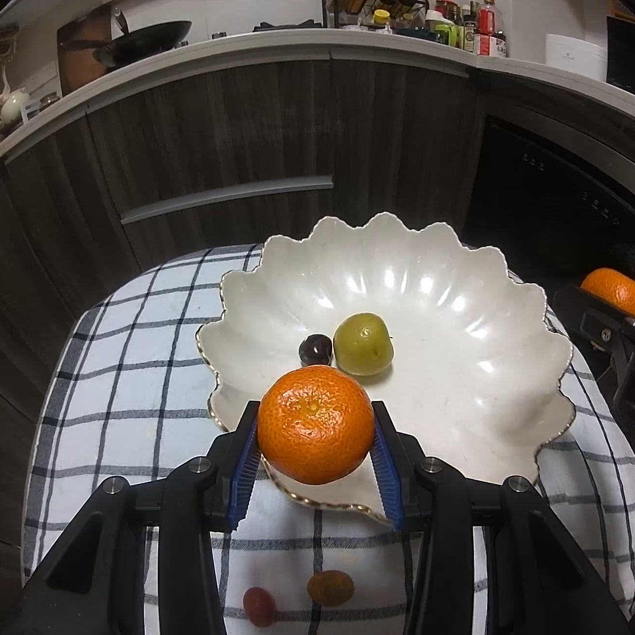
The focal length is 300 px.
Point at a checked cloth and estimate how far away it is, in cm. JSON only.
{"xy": [132, 384], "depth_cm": 24.4}
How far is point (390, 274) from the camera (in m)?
0.302
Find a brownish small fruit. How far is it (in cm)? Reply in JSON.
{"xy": [328, 587], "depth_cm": 12.7}
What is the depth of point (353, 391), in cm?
10.1
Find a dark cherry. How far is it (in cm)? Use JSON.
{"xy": [317, 347], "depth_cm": 23.5}
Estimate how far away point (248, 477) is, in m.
0.081
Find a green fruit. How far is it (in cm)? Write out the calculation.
Location: (363, 342)
Edges: (356, 314), (368, 375)
Apparent span = √((368 − 356)² + (375 − 314)²) = 62 px
Real span ≈ 4.6 cm
Distance from the camera = focal length × real span ÷ apparent span = 300 × 4.6 ÷ 62 = 22.3 cm
